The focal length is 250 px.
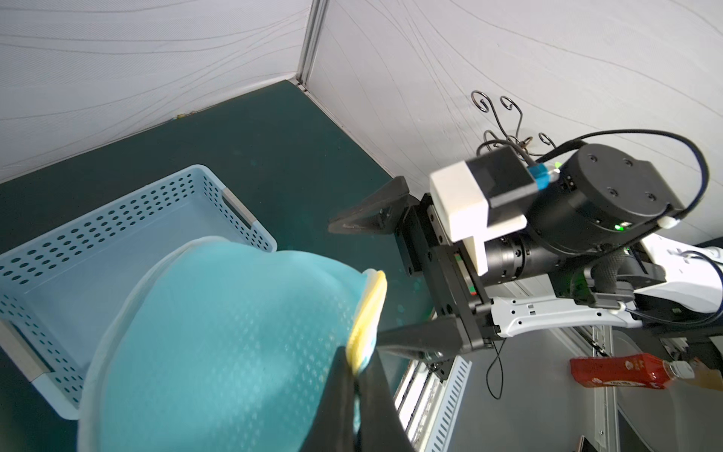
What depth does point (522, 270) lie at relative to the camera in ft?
0.68

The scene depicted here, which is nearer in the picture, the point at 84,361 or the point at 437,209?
the point at 437,209

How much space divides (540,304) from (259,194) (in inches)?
22.80

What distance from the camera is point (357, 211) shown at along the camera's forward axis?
0.767 ft

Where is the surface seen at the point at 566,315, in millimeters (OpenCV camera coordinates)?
(341, 148, 413)

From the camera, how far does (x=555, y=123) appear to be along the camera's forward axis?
20.70 inches

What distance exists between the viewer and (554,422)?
60.4 centimetres

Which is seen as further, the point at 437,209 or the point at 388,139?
the point at 388,139

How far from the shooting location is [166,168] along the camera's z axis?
0.51 m

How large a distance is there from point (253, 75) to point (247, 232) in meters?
0.45

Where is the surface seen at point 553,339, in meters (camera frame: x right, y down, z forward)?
(0.563, 0.326, 0.727)

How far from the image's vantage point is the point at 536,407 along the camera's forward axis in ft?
1.98

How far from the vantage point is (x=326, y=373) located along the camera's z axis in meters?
0.10

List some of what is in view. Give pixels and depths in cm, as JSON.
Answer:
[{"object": "blue basket", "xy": [117, 242], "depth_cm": 41.9}]

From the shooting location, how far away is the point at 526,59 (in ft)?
1.64

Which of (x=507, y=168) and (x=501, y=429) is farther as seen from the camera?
(x=501, y=429)

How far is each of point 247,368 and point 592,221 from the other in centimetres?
22.3

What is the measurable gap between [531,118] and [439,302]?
1.746ft
